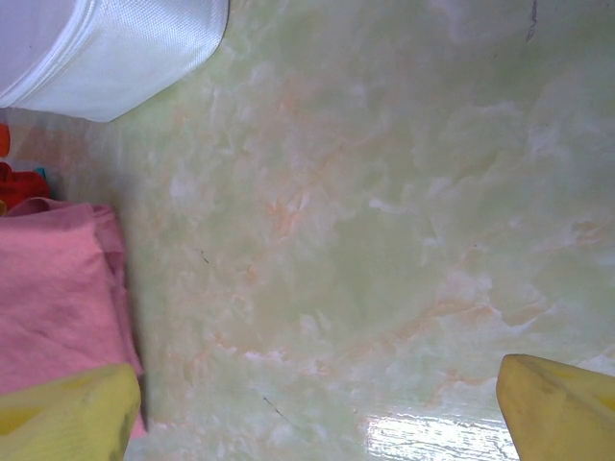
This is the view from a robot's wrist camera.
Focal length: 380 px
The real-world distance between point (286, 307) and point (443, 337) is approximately 101 mm.
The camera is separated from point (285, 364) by 246 mm.
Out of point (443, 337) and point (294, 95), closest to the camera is point (443, 337).
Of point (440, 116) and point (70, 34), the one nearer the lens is point (440, 116).
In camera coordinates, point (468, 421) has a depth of 177 mm.
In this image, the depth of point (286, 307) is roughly 242 mm.
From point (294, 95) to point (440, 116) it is 94 mm.
